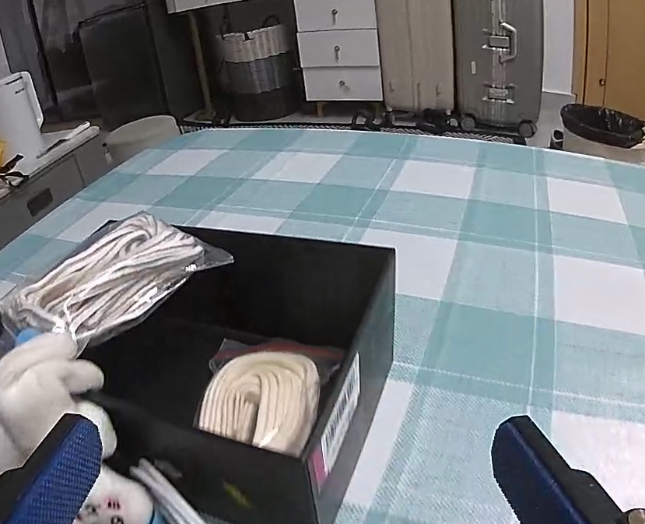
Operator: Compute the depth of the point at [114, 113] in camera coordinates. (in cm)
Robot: ~235.3 cm.
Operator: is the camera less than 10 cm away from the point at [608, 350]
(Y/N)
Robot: N.
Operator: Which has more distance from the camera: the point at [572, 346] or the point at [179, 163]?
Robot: The point at [179, 163].
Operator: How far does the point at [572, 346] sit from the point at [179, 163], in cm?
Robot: ~46.6 cm.
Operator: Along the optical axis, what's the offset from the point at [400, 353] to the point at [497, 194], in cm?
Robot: ~15.3 cm.
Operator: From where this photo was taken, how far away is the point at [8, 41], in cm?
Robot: ~231.4 cm.
